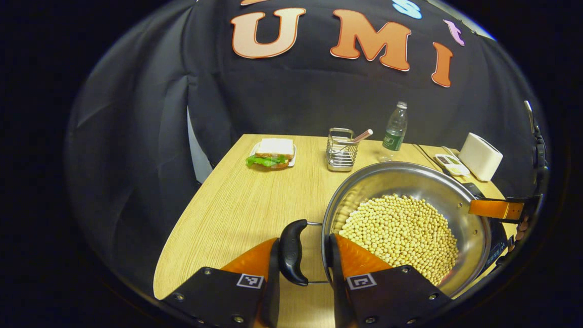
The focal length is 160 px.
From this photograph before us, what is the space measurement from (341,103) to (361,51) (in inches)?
11.26

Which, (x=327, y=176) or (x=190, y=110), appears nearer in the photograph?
(x=327, y=176)

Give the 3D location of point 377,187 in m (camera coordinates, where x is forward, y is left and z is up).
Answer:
(0.226, -0.134, -0.043)

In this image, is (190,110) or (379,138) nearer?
(190,110)

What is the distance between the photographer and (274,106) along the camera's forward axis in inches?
26.45

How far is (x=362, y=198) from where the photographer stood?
0.221m

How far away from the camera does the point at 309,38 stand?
0.441 m

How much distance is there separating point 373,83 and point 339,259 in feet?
2.354

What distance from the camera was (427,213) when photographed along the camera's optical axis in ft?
0.615

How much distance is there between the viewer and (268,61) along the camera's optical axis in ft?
1.727

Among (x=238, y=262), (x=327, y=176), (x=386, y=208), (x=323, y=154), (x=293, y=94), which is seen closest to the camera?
(x=238, y=262)

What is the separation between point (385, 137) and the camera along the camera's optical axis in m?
0.453

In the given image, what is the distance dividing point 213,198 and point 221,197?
0.067ft

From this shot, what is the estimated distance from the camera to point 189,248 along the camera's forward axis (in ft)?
0.688

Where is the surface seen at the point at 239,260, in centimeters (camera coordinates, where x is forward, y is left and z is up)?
(9.2, 3.9, -7.8)

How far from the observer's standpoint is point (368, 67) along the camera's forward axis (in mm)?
497

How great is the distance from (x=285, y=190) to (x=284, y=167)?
99 mm

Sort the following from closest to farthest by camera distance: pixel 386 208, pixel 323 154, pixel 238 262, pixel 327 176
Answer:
pixel 238 262, pixel 386 208, pixel 327 176, pixel 323 154

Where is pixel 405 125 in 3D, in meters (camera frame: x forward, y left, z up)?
(0.394, -0.351, 0.134)

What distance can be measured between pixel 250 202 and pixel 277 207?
2.36 inches

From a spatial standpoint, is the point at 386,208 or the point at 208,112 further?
the point at 208,112

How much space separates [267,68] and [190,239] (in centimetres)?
68.8

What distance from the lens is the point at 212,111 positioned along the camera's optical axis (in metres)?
0.663
